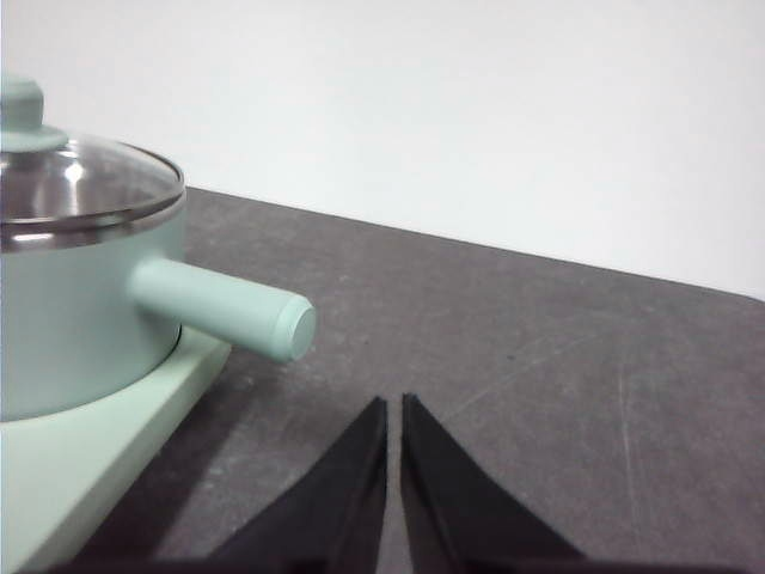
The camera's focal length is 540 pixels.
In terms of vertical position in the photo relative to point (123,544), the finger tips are further up.
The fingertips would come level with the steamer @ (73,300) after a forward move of 10.7 cm.
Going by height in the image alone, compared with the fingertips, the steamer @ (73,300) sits higher.
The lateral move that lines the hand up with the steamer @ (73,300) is 13.5 cm left.
